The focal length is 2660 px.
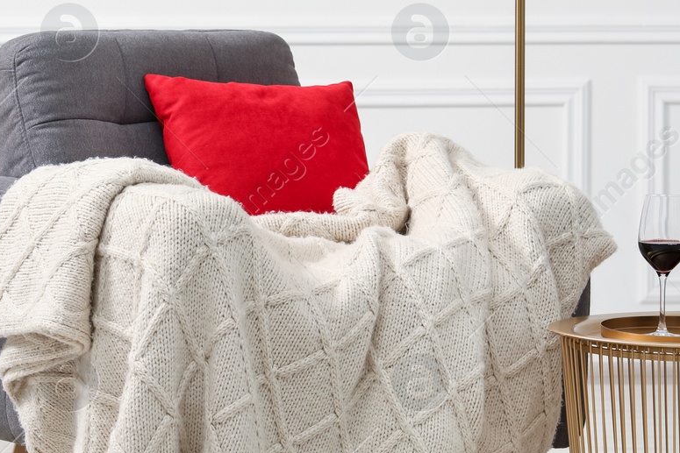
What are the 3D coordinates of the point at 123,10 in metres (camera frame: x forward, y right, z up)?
(6.68, -0.55, 0.55)

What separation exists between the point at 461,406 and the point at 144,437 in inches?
20.3

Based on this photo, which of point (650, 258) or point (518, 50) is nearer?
point (650, 258)

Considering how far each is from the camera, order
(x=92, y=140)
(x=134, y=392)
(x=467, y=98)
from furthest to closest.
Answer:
1. (x=467, y=98)
2. (x=92, y=140)
3. (x=134, y=392)

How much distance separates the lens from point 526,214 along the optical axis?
3.94 meters

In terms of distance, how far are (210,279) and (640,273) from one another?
3496mm

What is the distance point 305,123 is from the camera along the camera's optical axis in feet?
15.4

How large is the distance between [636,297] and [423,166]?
2.67 m

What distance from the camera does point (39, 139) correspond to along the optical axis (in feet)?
14.3

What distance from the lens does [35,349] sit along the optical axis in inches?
139

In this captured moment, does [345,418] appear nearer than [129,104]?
Yes

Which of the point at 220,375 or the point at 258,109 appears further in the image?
the point at 258,109

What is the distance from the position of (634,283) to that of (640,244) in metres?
3.25

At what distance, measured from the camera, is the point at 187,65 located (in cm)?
485

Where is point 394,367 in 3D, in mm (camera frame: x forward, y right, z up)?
(3654, 75, -194)

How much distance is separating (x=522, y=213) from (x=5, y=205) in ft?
2.52

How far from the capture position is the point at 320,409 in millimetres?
3600

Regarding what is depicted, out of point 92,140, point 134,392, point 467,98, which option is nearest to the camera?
point 134,392

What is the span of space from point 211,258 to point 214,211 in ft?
0.22

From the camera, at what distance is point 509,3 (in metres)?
6.75

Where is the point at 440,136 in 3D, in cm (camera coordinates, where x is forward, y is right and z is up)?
(436, 17, 15)

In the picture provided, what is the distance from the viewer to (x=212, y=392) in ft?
11.2

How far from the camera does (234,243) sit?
11.4 ft
